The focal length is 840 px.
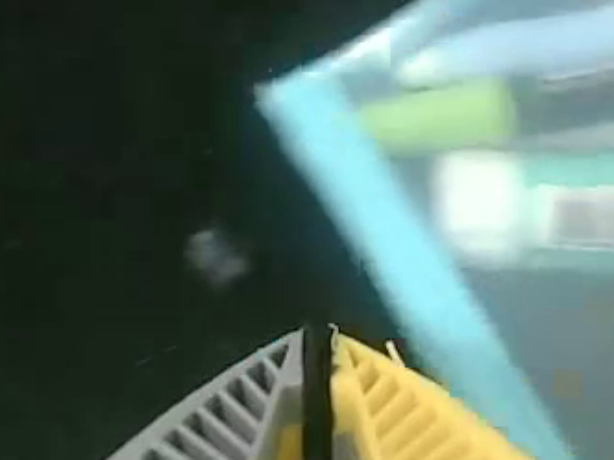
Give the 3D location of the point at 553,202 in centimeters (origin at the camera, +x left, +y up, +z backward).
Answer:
(-4.5, 0.5, -15.0)

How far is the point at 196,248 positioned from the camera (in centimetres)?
17.5

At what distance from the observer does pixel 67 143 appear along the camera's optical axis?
189 millimetres

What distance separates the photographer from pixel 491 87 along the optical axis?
6.27 inches

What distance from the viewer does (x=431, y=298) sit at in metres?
0.15

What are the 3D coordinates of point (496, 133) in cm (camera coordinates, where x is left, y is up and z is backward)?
(-3.6, 1.8, -15.6)

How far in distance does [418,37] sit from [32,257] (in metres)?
0.09

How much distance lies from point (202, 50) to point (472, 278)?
0.08 m

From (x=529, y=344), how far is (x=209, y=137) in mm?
80

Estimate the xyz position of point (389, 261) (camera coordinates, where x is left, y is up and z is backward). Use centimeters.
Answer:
(-1.5, -0.6, -15.5)

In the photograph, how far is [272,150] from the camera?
0.17 meters

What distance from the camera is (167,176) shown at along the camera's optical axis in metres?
0.18

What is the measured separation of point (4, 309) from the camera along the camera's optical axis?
18.4 centimetres

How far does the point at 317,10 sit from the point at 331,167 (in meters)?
0.04

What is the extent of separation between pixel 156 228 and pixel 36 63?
50mm

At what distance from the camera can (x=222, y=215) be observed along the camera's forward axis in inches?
6.88

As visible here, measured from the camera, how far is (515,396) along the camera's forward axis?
142 millimetres

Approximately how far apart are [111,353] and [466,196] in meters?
0.08
